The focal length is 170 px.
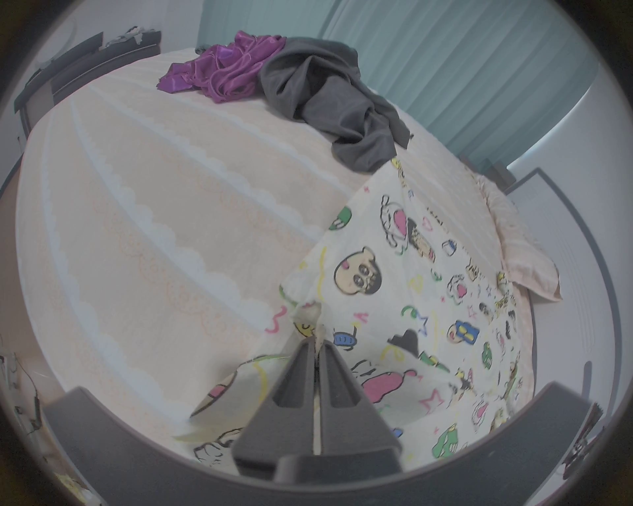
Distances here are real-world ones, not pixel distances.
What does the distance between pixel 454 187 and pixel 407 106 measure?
1.076 meters

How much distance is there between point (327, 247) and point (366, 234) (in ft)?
0.148

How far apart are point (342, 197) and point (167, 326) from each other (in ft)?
0.596

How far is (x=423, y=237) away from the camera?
20.3 centimetres

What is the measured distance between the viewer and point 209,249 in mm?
105

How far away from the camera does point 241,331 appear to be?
0.092 meters

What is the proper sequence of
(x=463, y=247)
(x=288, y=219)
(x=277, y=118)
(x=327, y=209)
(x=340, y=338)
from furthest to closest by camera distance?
(x=463, y=247), (x=277, y=118), (x=327, y=209), (x=288, y=219), (x=340, y=338)

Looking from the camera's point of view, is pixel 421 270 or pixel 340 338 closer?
pixel 340 338

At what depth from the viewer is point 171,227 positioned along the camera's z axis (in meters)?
0.099

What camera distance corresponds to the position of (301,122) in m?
0.218

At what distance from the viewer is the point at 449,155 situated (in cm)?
65.6

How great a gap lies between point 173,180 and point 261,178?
7.9 centimetres

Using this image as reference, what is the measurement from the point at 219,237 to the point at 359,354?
4.84 inches

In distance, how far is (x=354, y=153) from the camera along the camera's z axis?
7.49 inches

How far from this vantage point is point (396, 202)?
6.91 inches

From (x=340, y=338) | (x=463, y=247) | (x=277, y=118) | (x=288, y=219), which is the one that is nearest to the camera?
(x=340, y=338)

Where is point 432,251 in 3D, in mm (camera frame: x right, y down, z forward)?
(154, -3, 199)

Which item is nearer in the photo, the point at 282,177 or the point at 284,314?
the point at 284,314

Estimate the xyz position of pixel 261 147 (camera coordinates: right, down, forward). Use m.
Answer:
(-0.058, -0.116, 0.165)

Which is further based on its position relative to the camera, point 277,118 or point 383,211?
point 277,118

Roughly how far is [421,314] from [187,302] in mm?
196

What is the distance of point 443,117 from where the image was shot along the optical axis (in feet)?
2.808

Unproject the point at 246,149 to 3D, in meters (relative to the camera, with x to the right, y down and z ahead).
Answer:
(-0.072, -0.109, 0.156)
